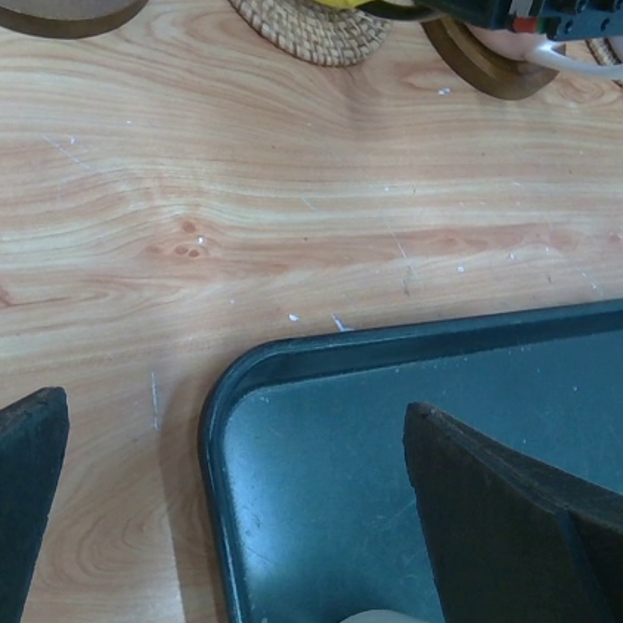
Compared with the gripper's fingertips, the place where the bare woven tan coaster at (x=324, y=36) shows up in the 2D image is higher.
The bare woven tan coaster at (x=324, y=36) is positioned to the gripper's right.
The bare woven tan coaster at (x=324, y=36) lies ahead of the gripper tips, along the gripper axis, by 21.4 centimeters.
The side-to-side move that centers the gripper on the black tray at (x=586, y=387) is 19.0 centimeters to the right.
